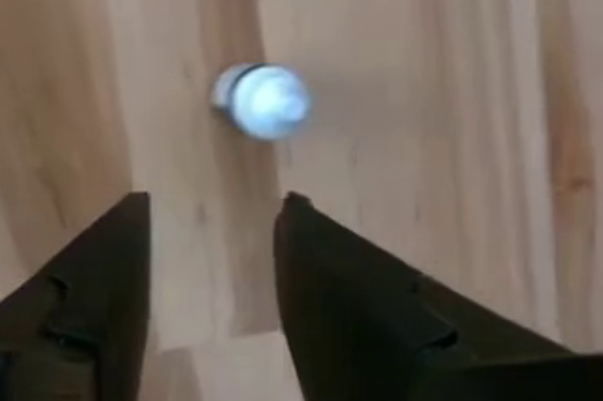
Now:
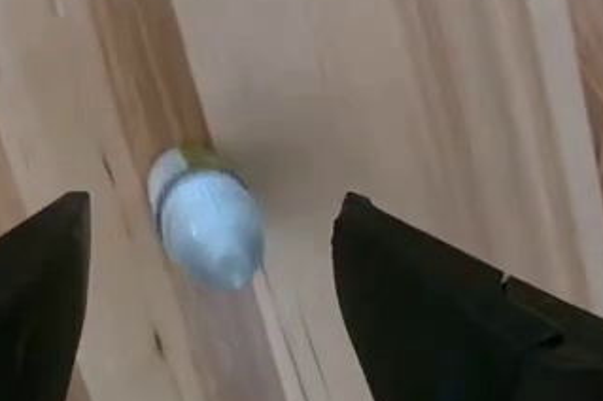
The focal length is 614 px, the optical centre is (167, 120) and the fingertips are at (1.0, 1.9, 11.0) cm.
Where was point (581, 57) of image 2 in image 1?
[542, 49]
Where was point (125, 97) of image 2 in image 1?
[208, 22]
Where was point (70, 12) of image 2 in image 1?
out of view
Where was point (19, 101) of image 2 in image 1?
[131, 12]
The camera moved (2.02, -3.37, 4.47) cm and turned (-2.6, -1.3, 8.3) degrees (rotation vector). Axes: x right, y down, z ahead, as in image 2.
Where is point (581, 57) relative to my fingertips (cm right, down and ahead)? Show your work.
In image 1: (542, 49)
Lens distortion: small
Corrected for the turn = (542, 49) rotated by (2.6, 1.3, -8.3) degrees = (548, -36)
Shift in y = -36 - 57 = -93 px
Pixels from centre = -36 - 120 = -156 px
Depth = (focal length * move down - pixels from centre * move ahead) / shift = (614 * (-3.37) - (-156) * 4.47) / (-93) = (-2069.18 - (-697.32)) / (-93) = -1371.86 / (-93) = 14.8 cm
Right of the camera = (x - centre x) * depth / focal length = (581 - 167) * 14.8 / 614 = 10.0 cm
Down from the camera = (y - centre y) * depth / focal length = (57 - 120) * 14.8 / 614 = -1.5 cm
Offset = (right, down, depth) - fingertips = (10.0, -1.5, 14.8) - (1.0, 1.9, 11.0) = (9.0, -3.4, 3.8) cm
Would the fingertips close on that exact spot? no
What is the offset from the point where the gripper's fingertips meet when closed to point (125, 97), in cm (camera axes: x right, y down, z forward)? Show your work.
In image 1: (208, 22)
Lens distortion: small
Corrected for the turn = (208, 22) rotated by (2.6, 1.3, -8.3) degrees = (206, -13)
Shift in y = -13 - 97 = -110 px
Pixels from centre = -13 - 120 = -133 px
Depth = (focal length * move down - pixels from centre * move ahead) / shift = (614 * (-3.37) - (-133) * 4.47) / (-110) = (-2069.18 - (-594.51)) / (-110) = -1474.67 / (-110) = 13.4 cm
Right of the camera = (x - centre x) * depth / focal length = (125 - 167) * 13.4 / 614 = -0.9 cm
Down from the camera = (y - centre y) * depth / focal length = (97 - 120) * 13.4 / 614 = -0.5 cm
Offset = (right, down, depth) - fingertips = (-0.9, -0.5, 13.4) - (1.0, 1.9, 11.0) = (-1.9, -2.4, 2.4) cm
Would the fingertips close on that exact spot? no
